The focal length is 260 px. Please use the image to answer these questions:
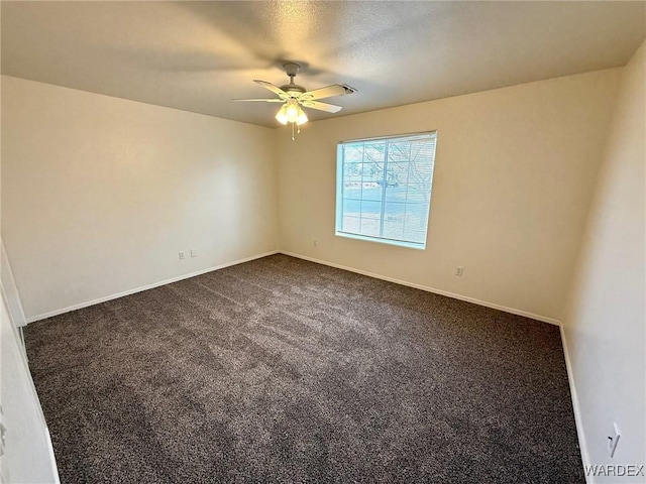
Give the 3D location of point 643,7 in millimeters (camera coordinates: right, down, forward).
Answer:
(1624, -1189, 1342)

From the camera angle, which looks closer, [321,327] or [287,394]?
[287,394]

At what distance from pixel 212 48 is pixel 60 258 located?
269 cm

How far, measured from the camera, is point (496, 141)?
2.68 meters

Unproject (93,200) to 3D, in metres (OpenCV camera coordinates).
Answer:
(-2.53, -0.46, 2.92)

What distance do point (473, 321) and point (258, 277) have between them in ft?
9.07

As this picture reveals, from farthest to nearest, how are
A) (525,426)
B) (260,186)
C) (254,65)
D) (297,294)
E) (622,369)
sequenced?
(260,186), (297,294), (254,65), (525,426), (622,369)

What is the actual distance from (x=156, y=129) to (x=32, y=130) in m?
1.09

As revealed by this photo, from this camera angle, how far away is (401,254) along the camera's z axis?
3.61 metres

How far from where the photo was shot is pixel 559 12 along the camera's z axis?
1.40m

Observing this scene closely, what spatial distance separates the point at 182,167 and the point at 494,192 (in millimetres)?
3818

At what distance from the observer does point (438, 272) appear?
3332 millimetres

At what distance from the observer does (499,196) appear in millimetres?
2754

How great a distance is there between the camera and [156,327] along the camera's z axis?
8.58ft

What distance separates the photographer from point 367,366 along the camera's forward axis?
2092 mm

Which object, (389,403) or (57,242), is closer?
(389,403)

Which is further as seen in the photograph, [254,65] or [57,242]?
[57,242]

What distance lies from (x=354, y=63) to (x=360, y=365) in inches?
93.5

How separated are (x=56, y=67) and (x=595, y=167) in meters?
4.54

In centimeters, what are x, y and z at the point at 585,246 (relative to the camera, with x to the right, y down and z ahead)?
(221, 4, 222)

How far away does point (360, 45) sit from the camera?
5.89ft

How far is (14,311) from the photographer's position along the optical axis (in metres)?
2.46

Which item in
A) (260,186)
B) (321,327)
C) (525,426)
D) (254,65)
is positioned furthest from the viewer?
(260,186)
